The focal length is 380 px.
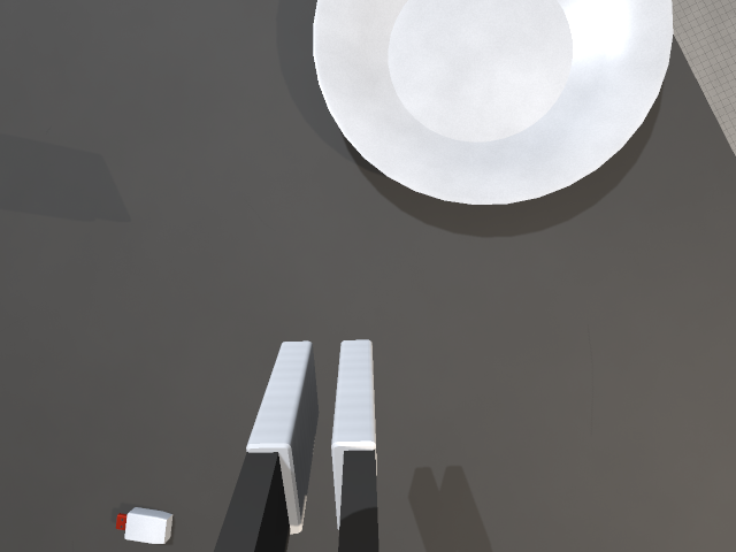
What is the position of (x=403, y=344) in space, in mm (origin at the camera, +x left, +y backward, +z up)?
(-19, -205, -37)

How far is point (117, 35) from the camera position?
0.22 metres

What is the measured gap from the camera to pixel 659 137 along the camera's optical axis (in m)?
0.20

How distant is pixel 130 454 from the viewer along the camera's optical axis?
0.21m

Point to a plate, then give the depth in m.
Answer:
(490, 87), 0.201 m

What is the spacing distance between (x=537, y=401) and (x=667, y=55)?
0.18m

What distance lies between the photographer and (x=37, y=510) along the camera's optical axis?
0.713 ft

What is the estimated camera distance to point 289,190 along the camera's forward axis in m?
0.21

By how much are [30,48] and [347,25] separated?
0.19 m

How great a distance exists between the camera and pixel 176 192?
0.22m

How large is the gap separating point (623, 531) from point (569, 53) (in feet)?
0.81

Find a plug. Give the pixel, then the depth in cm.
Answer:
[145, 526], 20.6 cm

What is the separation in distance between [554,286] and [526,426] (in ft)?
0.24

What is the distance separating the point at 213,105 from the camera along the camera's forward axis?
217 mm

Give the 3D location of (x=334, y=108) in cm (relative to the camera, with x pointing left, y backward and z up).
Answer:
(1.7, -18.9, 8.2)

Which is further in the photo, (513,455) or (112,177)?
(112,177)

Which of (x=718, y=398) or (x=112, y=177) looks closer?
(x=718, y=398)

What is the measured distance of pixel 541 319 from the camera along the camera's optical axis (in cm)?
20.0
